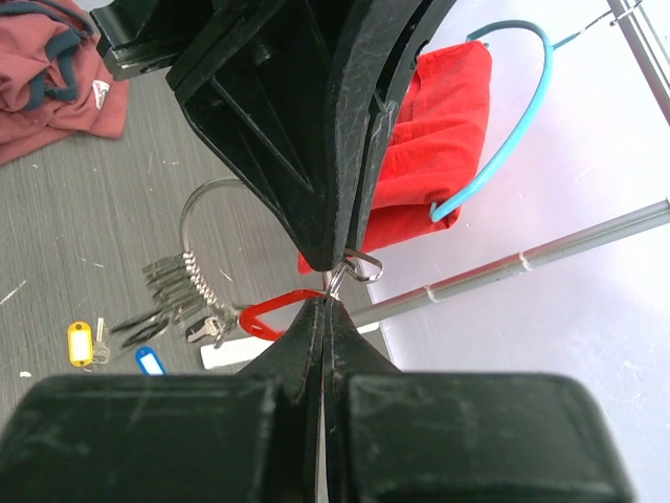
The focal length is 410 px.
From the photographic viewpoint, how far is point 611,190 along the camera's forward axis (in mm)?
589

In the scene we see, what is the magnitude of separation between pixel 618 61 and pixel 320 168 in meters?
0.66

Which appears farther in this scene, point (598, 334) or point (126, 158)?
point (598, 334)

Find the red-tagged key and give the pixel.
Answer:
(276, 310)

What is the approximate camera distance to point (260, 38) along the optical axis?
10.5cm

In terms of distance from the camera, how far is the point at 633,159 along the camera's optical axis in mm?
572

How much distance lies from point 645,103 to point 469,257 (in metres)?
0.33

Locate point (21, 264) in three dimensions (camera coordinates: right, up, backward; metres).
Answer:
(-0.324, -0.009, -0.428)

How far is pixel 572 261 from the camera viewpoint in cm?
62.7

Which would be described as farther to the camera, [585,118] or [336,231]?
[585,118]

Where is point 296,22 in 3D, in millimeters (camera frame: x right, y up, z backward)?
(-8, 56, -98)

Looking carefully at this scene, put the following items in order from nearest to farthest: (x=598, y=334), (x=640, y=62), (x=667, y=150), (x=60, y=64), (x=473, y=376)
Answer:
(x=473, y=376)
(x=640, y=62)
(x=60, y=64)
(x=667, y=150)
(x=598, y=334)

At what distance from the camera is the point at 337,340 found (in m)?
0.10

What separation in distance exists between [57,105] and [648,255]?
79.0 centimetres

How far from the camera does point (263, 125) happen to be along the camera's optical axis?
125 millimetres

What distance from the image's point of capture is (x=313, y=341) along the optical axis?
10.1cm

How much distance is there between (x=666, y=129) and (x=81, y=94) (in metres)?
0.76

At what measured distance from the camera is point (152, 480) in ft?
0.10
